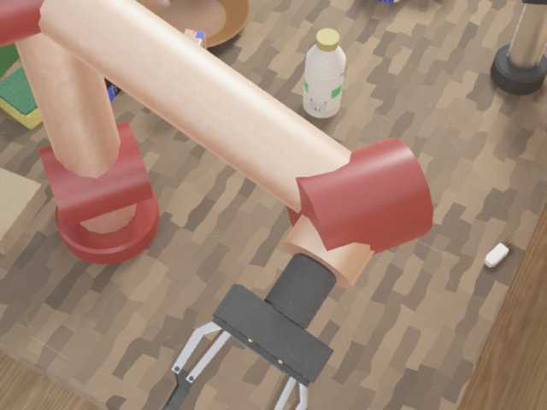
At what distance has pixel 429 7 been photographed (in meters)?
1.30

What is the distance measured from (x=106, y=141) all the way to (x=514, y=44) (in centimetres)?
60.4

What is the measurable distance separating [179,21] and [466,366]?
0.68 meters

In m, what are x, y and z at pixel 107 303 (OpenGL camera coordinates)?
(-0.205, -0.122, -1.004)

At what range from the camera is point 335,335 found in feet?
3.23

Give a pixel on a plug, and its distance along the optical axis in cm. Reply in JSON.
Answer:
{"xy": [498, 253], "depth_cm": 103.5}

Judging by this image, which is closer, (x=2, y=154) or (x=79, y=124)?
(x=79, y=124)

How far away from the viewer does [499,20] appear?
4.206 feet

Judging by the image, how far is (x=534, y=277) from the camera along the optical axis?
6.297 feet

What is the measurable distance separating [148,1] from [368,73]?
0.36 m

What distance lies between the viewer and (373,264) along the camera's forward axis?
1038mm

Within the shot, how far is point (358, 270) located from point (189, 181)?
1.393ft

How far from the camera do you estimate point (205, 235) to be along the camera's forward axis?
1.06 metres

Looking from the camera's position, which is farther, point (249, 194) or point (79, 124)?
point (249, 194)

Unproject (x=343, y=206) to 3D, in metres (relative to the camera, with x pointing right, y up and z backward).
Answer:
(0.061, -0.001, -0.716)

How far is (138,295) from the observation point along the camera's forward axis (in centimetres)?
101.0

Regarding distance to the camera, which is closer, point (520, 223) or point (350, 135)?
point (520, 223)

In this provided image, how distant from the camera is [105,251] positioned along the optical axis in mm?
1006
